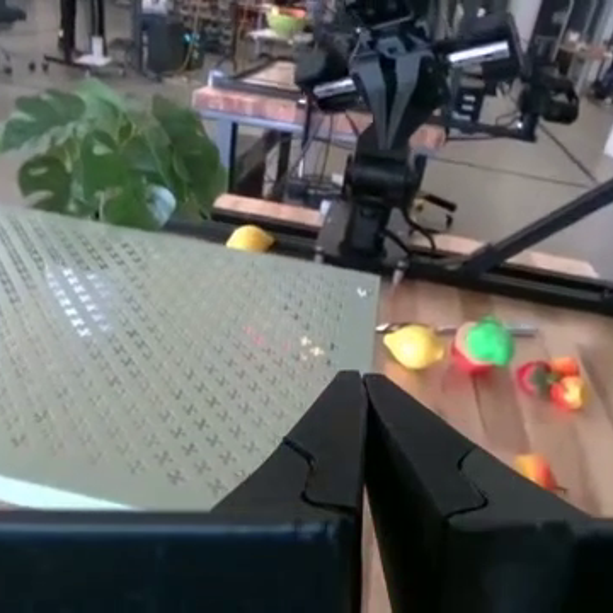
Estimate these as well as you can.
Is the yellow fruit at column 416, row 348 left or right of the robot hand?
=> The answer is right.
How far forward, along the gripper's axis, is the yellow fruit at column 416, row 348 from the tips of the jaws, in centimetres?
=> The yellow fruit at column 416, row 348: 40.3 centimetres.
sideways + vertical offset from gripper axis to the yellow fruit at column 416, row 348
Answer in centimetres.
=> Move 9.5 centimetres to the right and 16.5 centimetres down.
